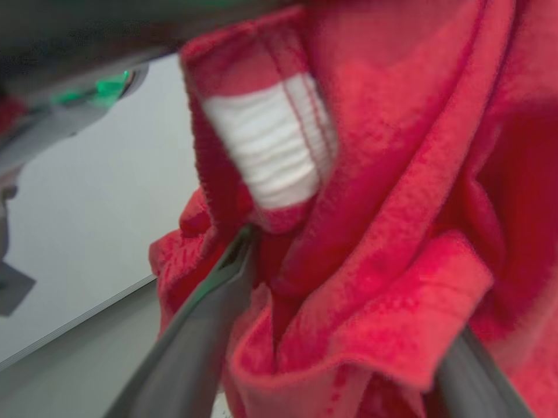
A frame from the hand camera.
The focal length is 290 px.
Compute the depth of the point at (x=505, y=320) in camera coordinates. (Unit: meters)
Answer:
0.069
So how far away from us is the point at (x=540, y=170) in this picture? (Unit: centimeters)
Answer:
5.8
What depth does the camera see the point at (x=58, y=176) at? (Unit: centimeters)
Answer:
44.8
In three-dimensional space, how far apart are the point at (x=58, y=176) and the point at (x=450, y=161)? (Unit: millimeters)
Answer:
533
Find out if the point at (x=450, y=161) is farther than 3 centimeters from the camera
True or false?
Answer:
True.
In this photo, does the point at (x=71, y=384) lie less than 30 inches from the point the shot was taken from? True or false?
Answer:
True.
